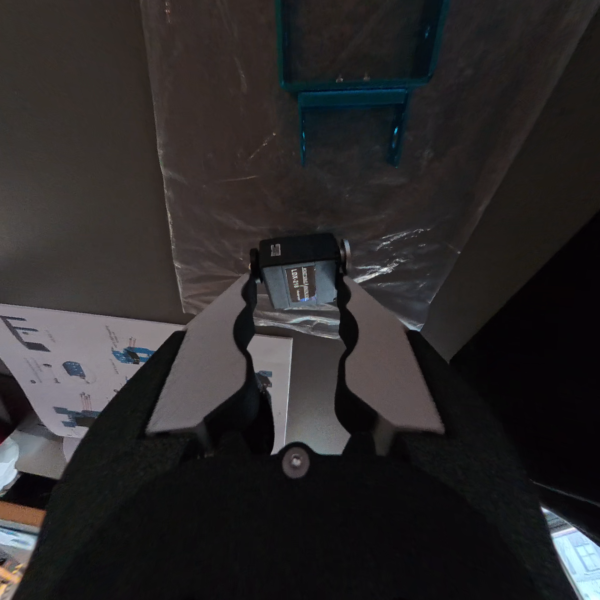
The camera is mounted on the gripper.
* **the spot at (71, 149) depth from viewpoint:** 5.4 inches
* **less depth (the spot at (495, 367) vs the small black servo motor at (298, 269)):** the small black servo motor at (298, 269)
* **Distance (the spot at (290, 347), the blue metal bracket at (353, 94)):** 6.4 inches
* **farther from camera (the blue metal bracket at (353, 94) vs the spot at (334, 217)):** the spot at (334, 217)
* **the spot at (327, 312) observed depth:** 7.2 inches
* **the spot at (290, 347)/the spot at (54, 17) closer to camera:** the spot at (54, 17)
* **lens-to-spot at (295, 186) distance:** 5.4 inches
